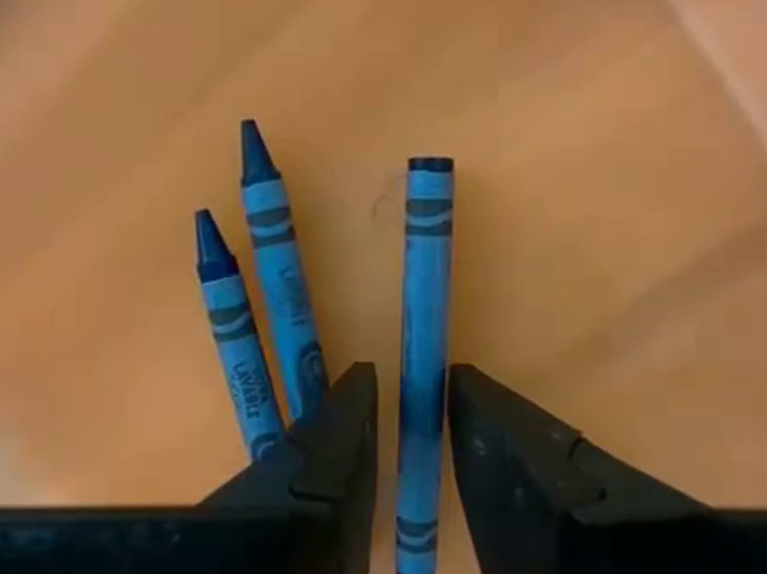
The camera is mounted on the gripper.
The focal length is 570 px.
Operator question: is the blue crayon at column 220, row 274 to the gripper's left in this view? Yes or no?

yes

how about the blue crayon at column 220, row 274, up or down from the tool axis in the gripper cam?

up

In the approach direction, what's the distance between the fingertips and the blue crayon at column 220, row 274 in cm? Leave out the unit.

0.6

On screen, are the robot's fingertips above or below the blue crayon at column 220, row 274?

below

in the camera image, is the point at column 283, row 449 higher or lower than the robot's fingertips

lower

